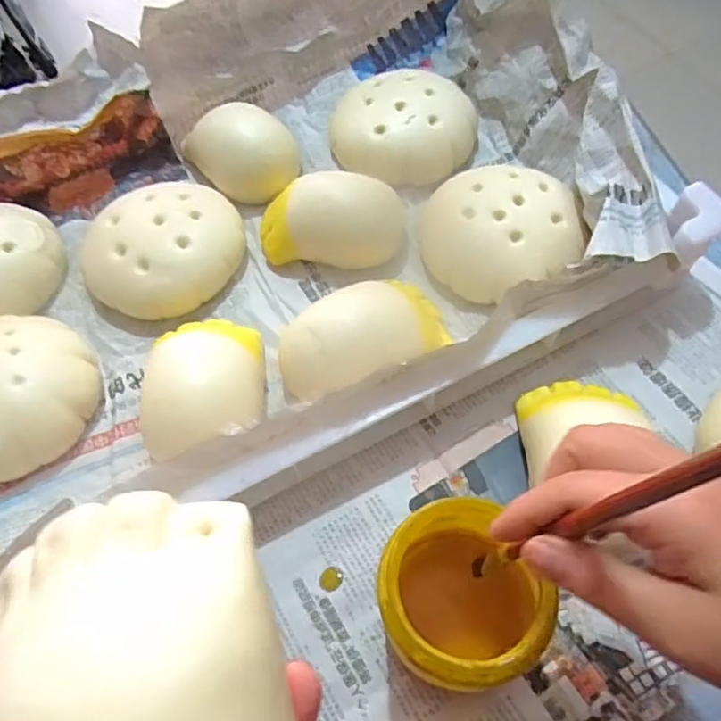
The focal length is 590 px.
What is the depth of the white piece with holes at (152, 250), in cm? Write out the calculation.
Edges: (79, 251), (246, 250)
Actual span ≈ 13.3 cm
Span in pixels = √((246 − 79)² + (251 − 250)²) = 167 px
Depth = focal length × actual span / span in pixels = 590 × 13.3 / 167 = 47.0 cm
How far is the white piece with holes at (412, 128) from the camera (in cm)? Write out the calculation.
Edges: (328, 128), (478, 128)
Actual span ≈ 13.2 cm
Span in pixels = 478 − 328 = 150 px
Depth = focal length × actual span / span in pixels = 590 × 13.2 / 150 = 51.9 cm
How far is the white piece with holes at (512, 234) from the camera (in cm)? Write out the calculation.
Edges: (417, 236), (585, 237)
Actual span ≈ 12.9 cm
Span in pixels = √((585 − 417)² + (237 − 236)²) = 168 px
Depth = focal length × actual span / span in pixels = 590 × 12.9 / 168 = 45.3 cm
